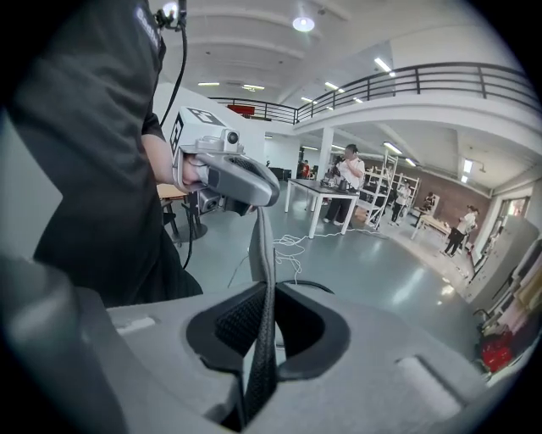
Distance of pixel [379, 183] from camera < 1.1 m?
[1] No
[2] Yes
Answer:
1
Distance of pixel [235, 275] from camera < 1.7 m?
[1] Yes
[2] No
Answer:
1
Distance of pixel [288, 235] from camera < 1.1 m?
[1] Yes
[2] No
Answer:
2
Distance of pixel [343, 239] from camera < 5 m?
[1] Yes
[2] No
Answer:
1
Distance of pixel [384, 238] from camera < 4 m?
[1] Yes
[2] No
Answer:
1
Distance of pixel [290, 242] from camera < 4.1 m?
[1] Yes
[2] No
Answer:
1
